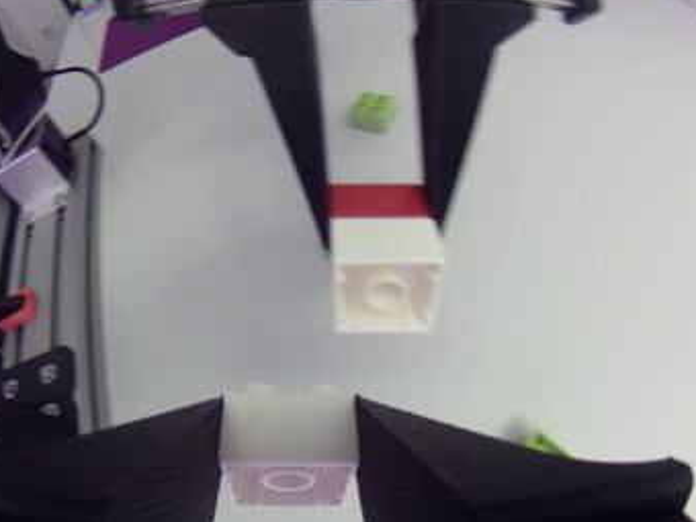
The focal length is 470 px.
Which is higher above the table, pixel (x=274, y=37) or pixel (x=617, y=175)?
pixel (x=274, y=37)

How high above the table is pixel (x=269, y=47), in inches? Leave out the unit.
8.2

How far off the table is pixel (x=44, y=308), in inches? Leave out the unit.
1.5

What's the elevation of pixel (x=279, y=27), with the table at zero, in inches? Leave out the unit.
8.4

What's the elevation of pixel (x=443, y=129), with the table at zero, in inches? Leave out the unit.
7.1

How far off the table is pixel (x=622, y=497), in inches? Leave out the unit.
8.7

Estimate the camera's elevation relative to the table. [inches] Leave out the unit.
10.7

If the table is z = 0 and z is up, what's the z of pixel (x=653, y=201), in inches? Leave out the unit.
0.0

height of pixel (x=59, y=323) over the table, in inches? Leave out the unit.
1.5

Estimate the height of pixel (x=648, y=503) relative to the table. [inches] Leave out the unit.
8.6

